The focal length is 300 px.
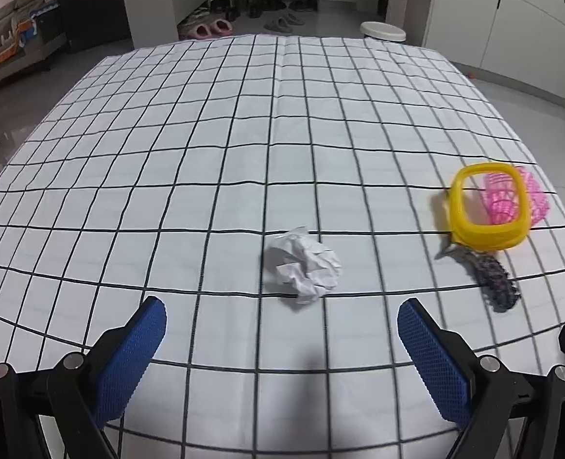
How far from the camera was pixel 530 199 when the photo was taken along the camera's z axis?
0.18 metres

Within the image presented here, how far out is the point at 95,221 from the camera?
21.3 centimetres

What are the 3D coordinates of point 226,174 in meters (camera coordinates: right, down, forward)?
(-0.046, -0.045, 0.240)

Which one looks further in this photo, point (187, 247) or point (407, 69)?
point (407, 69)

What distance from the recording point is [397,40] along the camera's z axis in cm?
124.7

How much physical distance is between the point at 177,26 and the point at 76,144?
1855 millimetres

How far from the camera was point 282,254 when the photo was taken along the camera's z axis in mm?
176

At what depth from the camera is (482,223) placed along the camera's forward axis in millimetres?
210

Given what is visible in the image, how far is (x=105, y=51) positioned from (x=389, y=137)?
2.61 m

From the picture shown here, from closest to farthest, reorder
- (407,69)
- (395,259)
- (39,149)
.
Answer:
(395,259) < (39,149) < (407,69)

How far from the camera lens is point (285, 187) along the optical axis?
23.1cm

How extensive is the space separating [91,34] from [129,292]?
9.655 ft

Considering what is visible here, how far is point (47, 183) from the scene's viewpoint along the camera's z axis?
0.24m

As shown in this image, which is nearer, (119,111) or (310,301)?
(310,301)

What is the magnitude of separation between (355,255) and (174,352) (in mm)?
131

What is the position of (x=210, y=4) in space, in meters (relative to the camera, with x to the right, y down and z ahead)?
(-0.689, -2.113, 2.165)

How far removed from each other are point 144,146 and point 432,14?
1.62 metres

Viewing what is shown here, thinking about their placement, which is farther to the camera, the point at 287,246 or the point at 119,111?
the point at 119,111

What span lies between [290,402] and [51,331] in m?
0.17

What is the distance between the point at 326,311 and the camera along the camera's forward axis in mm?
173

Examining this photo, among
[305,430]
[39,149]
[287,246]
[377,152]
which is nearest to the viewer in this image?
[305,430]

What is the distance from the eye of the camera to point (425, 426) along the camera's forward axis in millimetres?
127

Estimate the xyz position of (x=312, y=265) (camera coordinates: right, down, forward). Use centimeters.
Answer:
(1.6, 2.0, 16.4)
